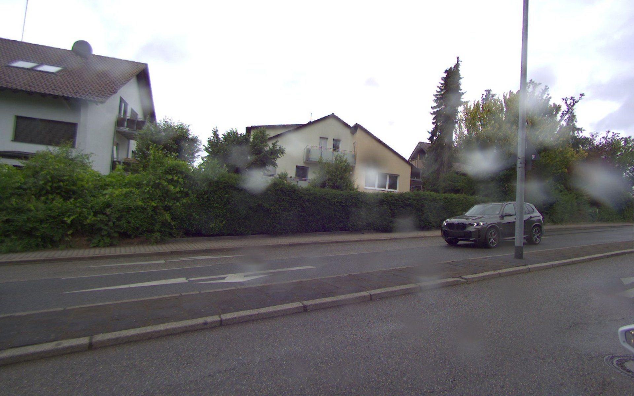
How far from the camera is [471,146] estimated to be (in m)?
28.6

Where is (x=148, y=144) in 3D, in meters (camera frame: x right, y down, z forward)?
(-6.92, -2.18, 13.18)

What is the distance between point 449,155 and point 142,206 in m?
27.7

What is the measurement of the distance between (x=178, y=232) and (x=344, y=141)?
19986mm

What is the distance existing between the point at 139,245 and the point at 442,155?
27.6 m

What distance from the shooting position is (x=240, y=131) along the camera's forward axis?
2516cm

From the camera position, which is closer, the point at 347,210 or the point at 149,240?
the point at 149,240

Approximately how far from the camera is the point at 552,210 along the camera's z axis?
94.8 ft

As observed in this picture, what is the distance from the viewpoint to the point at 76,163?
1148 centimetres

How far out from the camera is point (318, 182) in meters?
19.8

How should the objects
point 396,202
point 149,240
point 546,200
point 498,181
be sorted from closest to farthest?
point 149,240 < point 396,202 < point 498,181 < point 546,200

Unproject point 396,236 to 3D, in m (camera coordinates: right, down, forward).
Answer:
(3.87, 1.73, 16.40)

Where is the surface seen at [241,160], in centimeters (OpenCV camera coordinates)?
(-567, -281, 2373)

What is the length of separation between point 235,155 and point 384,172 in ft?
43.7

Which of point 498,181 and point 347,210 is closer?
point 347,210

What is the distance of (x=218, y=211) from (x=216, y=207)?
20 centimetres

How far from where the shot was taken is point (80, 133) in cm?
1806

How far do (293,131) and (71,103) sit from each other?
1586cm

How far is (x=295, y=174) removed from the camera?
33470 millimetres

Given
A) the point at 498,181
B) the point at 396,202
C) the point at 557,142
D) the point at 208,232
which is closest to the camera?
the point at 208,232

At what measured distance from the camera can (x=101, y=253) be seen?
32.5 ft

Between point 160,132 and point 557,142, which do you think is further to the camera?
point 557,142

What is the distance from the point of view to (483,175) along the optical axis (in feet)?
79.7
